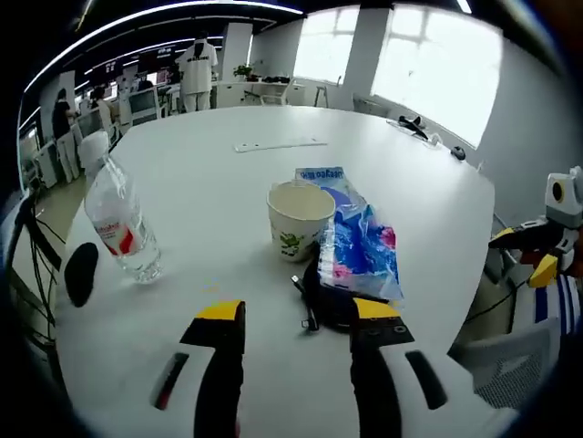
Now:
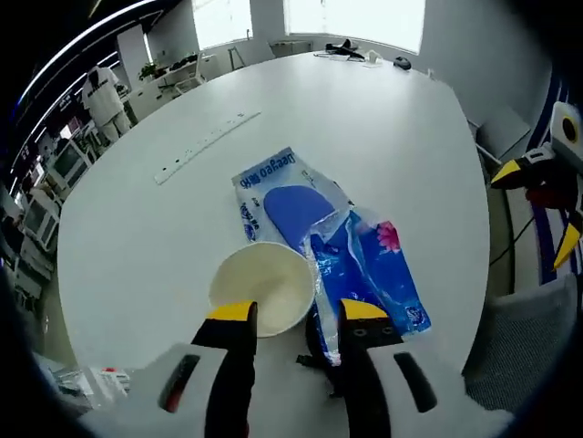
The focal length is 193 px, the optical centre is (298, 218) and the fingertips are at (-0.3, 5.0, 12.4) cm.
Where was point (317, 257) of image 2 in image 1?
[336, 227]
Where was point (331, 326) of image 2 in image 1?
[329, 268]
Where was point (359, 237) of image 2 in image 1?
[368, 224]
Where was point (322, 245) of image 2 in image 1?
[342, 221]
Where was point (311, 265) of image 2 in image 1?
[330, 226]
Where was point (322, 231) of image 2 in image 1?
[345, 212]
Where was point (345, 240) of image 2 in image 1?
[357, 221]
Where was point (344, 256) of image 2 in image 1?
[355, 234]
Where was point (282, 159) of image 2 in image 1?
[334, 172]
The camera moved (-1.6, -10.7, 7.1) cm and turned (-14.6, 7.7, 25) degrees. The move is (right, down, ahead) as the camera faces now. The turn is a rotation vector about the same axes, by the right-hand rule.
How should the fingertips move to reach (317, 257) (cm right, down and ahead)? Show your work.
Same point in image 1: (336, 227)
Lens distortion: small
With the camera's turn undone = (336, 227) rotated by (14.6, -7.7, -25) degrees = (301, 167)
Disparity in y = 167 − 257 = -90 px
Pixels from centre = 167 − 218 = -51 px
Depth = (focal length × move down − pixels from centre × move ahead) / disparity = (193 × (-10.7) − (-51) × 7.1) / (-90) = (-2065.1 − (-362.1)) / (-90) = -1703 / (-90) = 18.9 cm
Right of the camera ≈ 1.9 cm
Down from the camera ≈ 4.0 cm
Offset = (right, down, depth) − fingertips = (1.9, 4.0, 18.9) − (-0.3, 5.0, 12.4) = (2.2, -1.0, 6.5) cm
Between the fingers? no
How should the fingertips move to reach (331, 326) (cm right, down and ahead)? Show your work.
Same point in image 1: (329, 268)
Lens distortion: too large to triangulate
Depth by eye ≈ 13.9 cm
Right of the camera ≈ 2.7 cm
Down from the camera ≈ 8.9 cm
Offset = (right, down, depth) − fingertips = (2.7, 8.9, 13.9) − (-0.3, 5.0, 12.4) = (3.0, 3.9, 1.5) cm
Between the fingers? no
